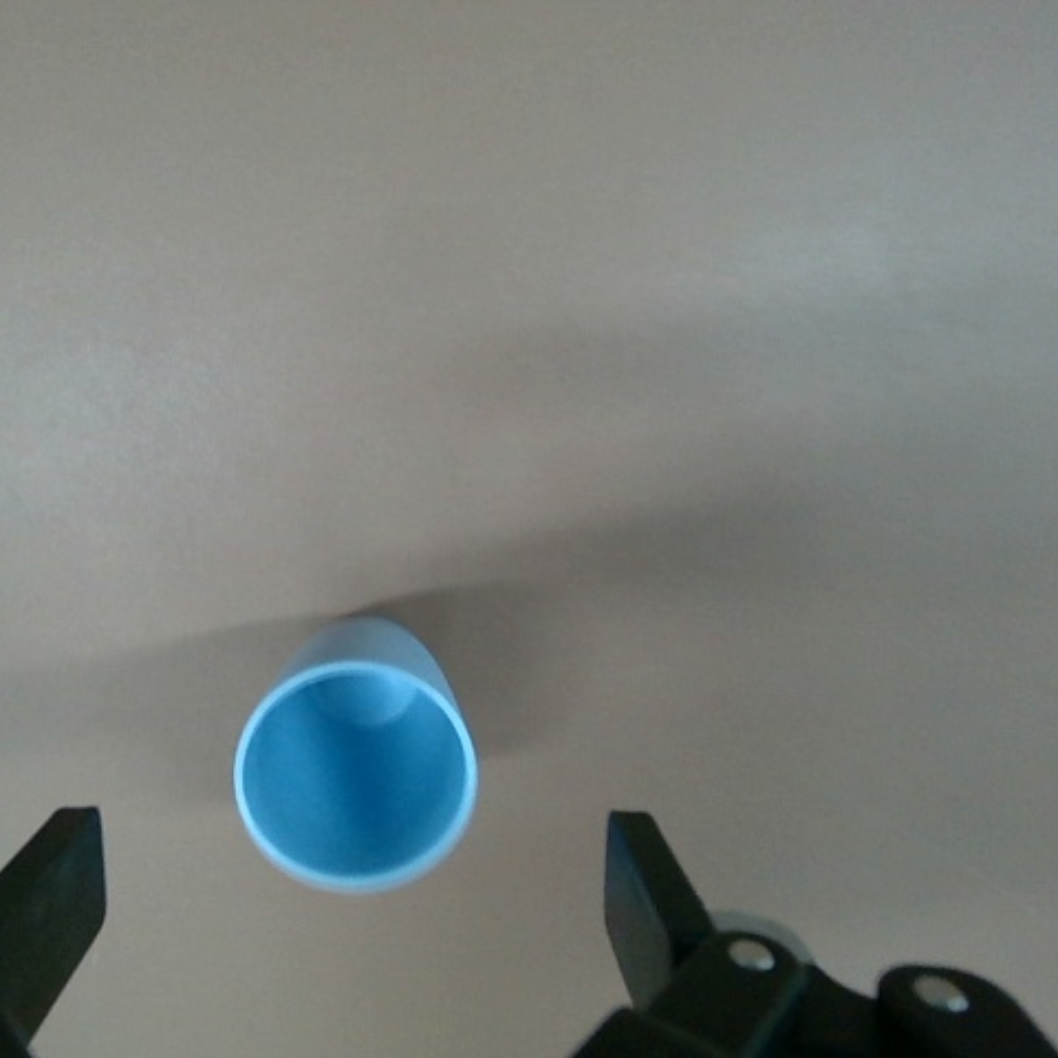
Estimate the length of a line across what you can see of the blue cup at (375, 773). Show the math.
Actual size ≈ 7.9 cm
Edge pixels: (267, 692), (459, 836)
Apparent size = √((459 − 267)² + (836 − 692)²) = 240 px
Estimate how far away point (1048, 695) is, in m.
0.37
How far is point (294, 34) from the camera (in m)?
0.32
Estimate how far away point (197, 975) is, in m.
0.38
